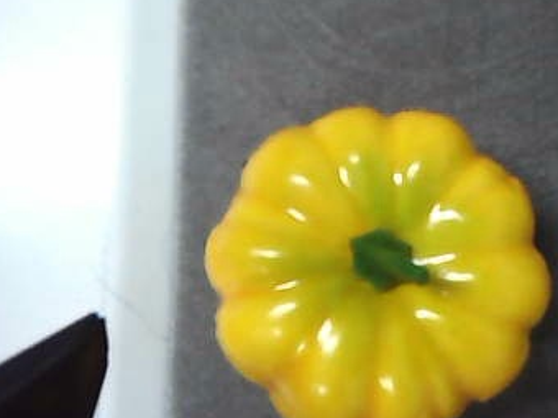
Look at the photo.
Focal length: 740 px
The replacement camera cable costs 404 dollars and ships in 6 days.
(1) Could you estimate how far the pumpkin at <378, 279> is from the camera (cm)? Number only.
Solution: 15.9
(2) Distance between the point at <79, 246> and the pumpkin at <378, 279> please
Report lengths in cm. Number only.
Solution: 10.0
(3) what is distance between the point at <352, 17> and the point at <255, 159>
Report lengths in cm. Number only.
Solution: 7.2
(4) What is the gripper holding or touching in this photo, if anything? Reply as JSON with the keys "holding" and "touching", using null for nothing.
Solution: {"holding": null, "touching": null}
(5) Tell me the distance from the camera to the point at <255, 159>. Report lengths in cm. Number only.
Solution: 17.1
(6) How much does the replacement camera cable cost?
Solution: 404 dollars
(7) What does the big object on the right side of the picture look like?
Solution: A shiny yellow toy pumpkin
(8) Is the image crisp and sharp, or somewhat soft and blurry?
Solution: Somewhat soft and blurry
